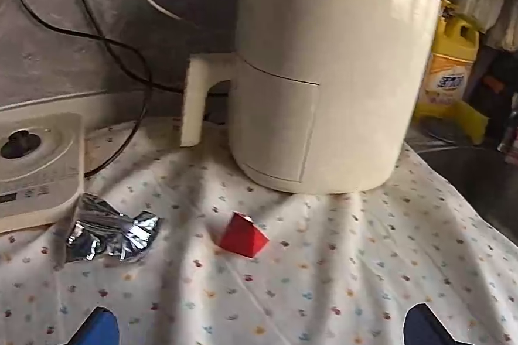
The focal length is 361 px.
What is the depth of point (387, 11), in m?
0.274
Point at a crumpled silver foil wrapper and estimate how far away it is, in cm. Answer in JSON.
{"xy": [114, 235], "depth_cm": 29.0}
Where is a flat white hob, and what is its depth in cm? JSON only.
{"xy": [16, 177], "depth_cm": 33.2}
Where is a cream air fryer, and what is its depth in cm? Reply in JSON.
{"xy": [324, 80], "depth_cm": 31.1}
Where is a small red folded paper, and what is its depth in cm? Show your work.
Pixel: (240, 235)
Edges: (225, 227), (263, 248)
Apparent size = √((263 - 225)² + (248 - 227)²) = 43 px
Real size ≈ 3.9 cm
Depth = focal length × real size / apparent size = 361 × 3.9 / 43 = 32.7 cm
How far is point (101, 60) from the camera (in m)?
0.444
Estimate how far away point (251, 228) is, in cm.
30.3
